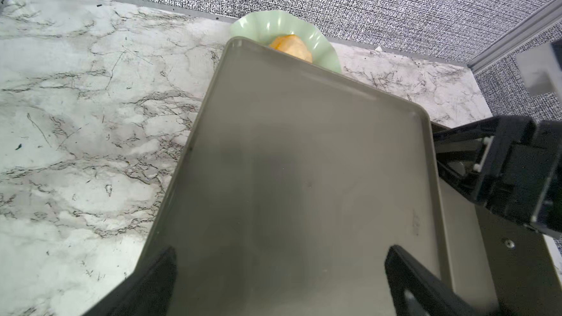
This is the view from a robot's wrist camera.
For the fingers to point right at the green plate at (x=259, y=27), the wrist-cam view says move up.
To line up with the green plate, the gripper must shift left.
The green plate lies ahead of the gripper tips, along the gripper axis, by 40.2 centimetres.
